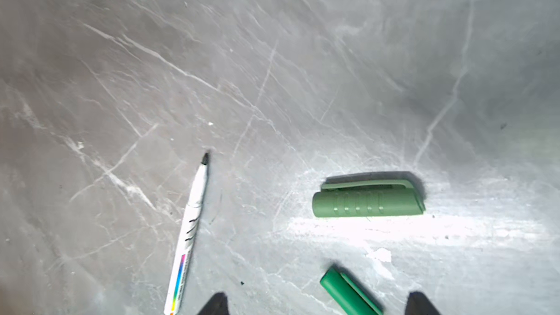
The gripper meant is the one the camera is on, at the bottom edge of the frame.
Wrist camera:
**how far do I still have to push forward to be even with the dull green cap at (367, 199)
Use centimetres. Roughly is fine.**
7

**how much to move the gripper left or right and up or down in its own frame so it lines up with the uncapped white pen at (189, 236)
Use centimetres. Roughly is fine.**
left 9, down 7

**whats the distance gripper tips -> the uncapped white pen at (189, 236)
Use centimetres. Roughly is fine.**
15

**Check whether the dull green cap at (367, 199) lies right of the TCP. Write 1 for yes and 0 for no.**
1

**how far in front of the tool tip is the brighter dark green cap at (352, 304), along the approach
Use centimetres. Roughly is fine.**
5

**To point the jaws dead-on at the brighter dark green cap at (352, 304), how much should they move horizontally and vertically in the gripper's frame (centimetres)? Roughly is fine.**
right 2, down 7

